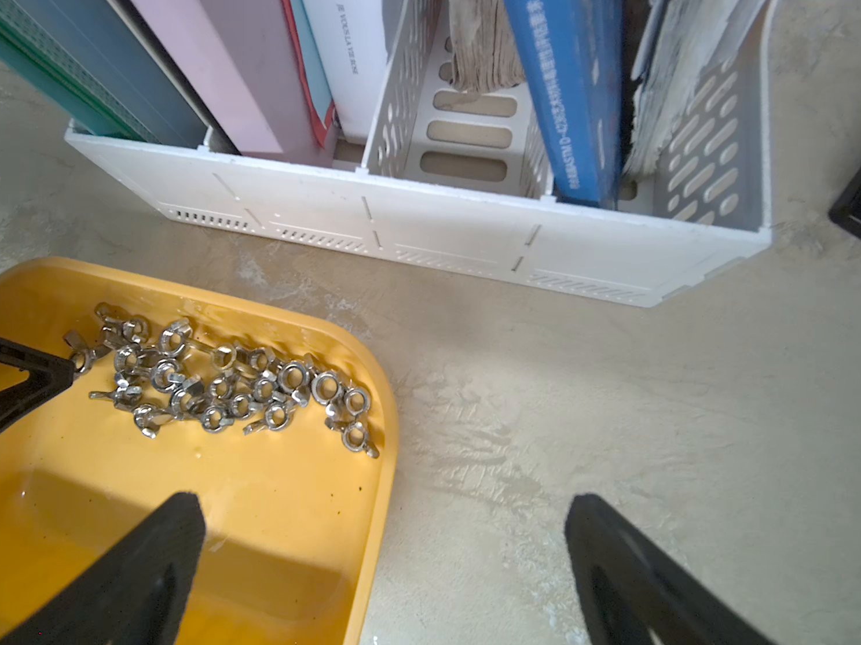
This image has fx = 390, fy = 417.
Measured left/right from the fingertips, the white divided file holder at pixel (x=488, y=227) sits 49 millimetres right.
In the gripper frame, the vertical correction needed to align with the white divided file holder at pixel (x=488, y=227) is 32 millimetres up.
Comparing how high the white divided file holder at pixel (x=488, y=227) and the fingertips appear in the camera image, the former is higher.
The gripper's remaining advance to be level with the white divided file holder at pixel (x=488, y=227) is 118 millimetres.
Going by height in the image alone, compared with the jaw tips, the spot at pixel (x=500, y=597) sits lower.
